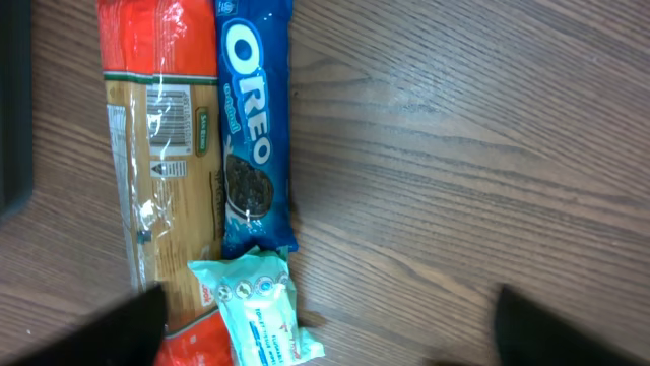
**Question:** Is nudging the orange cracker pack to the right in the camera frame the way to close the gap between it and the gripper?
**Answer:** yes

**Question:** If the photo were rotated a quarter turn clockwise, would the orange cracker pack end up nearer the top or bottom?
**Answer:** top

